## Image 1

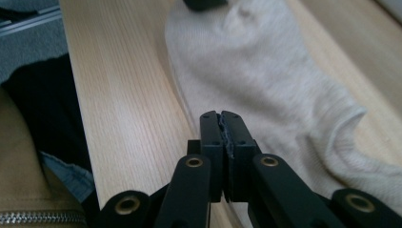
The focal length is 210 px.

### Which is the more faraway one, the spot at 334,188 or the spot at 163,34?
spot at 163,34

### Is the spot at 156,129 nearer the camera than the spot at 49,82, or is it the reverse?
spot at 156,129

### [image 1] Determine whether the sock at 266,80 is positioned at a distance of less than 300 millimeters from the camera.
Yes

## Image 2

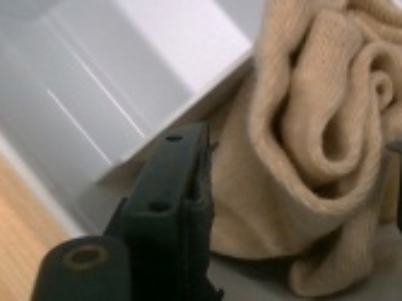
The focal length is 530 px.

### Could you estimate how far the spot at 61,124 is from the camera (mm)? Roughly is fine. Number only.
136

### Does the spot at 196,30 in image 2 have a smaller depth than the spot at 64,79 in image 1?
Yes

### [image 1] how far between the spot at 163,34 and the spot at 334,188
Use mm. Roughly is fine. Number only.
142

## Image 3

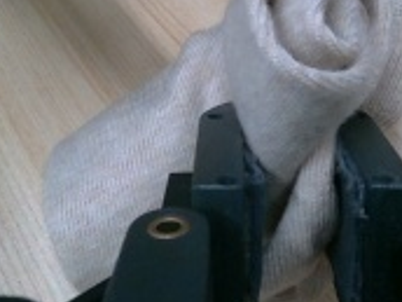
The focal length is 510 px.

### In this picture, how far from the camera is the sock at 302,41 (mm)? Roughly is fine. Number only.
70

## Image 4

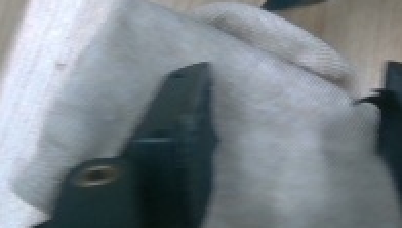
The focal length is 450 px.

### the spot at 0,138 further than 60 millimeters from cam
Yes

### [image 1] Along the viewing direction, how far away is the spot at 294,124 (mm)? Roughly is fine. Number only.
115

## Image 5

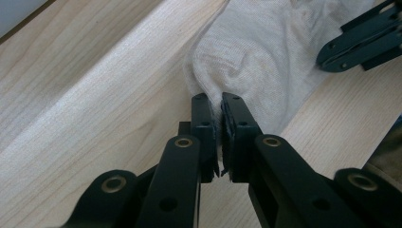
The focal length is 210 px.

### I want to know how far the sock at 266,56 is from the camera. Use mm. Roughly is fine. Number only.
117

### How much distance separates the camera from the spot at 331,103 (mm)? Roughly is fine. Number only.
144

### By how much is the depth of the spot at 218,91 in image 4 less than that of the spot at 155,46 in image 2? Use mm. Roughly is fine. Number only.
72

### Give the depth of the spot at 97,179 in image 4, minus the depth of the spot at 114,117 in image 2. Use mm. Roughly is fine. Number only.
-94

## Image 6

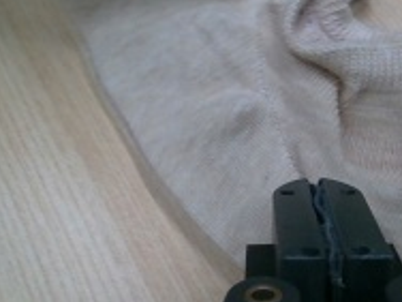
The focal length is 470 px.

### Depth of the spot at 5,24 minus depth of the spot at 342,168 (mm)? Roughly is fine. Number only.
57

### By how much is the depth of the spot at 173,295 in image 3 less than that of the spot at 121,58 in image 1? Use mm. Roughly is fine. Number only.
92

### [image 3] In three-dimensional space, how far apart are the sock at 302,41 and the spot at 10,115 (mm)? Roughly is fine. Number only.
114

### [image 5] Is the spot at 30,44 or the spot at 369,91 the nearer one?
spot at 30,44

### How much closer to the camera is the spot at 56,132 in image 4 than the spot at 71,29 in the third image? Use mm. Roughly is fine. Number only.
65

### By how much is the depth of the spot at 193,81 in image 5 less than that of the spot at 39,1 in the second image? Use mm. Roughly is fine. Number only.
36

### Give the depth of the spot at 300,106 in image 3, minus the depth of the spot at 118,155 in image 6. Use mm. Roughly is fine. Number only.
-63

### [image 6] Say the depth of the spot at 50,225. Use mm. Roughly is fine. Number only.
126

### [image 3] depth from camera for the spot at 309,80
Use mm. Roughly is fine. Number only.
66

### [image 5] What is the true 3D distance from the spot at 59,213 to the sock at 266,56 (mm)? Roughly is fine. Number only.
147

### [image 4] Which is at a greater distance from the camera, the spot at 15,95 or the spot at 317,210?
spot at 15,95

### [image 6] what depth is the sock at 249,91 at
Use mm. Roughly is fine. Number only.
121

